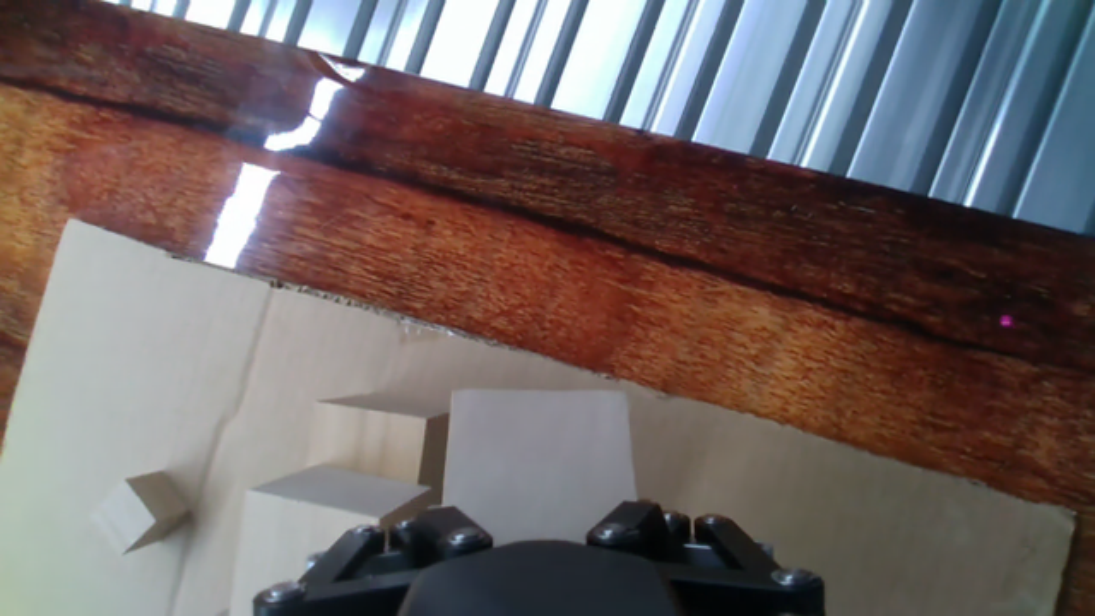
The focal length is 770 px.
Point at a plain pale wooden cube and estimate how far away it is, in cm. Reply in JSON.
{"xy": [142, 512], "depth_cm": 42.4}
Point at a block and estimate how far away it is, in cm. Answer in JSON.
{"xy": [310, 505], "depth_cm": 30.9}
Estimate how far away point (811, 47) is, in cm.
40.1
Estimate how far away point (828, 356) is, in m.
0.391
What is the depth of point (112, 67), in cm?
48.6
